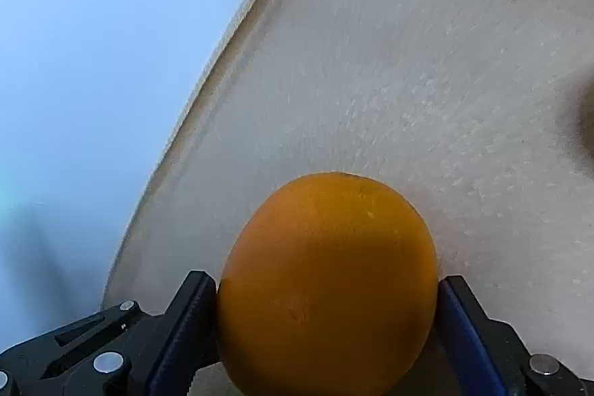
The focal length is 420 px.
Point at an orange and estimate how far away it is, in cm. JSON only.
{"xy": [327, 295], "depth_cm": 9.3}
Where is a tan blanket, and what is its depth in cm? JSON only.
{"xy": [428, 40], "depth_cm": 14.3}
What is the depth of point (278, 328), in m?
0.095
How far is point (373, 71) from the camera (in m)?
0.158
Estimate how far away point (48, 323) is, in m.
0.254
